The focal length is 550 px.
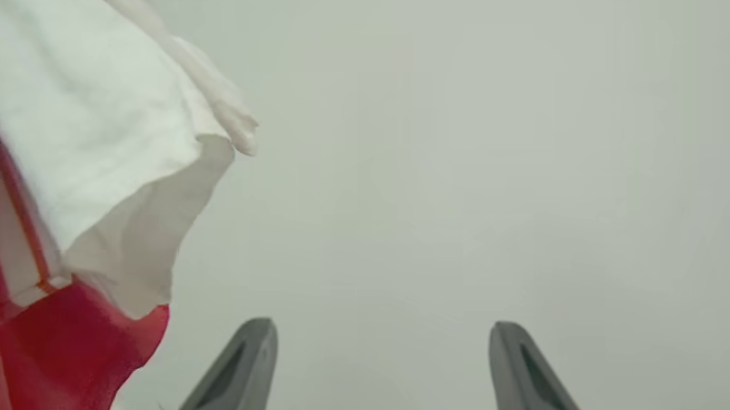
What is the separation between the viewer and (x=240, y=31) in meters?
0.72

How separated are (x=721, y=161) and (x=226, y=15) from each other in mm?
583

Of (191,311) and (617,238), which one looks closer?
(617,238)

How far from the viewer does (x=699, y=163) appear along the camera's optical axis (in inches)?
21.28

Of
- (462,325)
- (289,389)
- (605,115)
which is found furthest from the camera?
(289,389)

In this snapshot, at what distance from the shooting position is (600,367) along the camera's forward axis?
2.001 feet

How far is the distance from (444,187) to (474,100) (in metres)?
0.10

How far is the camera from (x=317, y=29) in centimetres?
67.7

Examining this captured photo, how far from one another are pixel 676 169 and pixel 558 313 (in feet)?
0.65

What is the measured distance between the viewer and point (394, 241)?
27.01 inches

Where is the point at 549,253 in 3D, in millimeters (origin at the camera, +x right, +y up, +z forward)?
(209, -55, 613)

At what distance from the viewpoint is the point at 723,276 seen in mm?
544

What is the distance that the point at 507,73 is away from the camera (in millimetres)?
601

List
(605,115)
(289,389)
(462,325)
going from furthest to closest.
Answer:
(289,389)
(462,325)
(605,115)

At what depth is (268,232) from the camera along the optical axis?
2.483 ft

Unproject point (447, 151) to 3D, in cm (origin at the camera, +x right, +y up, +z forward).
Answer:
(9.4, 6.0, 64.1)

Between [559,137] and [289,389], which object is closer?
[559,137]

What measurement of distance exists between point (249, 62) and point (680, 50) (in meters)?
0.48

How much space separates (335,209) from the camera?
710 millimetres

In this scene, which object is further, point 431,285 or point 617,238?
point 431,285

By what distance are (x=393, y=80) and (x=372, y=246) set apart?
199mm

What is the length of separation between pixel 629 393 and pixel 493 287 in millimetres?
204

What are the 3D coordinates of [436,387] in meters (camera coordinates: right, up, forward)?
(0.094, -0.243, 0.699)
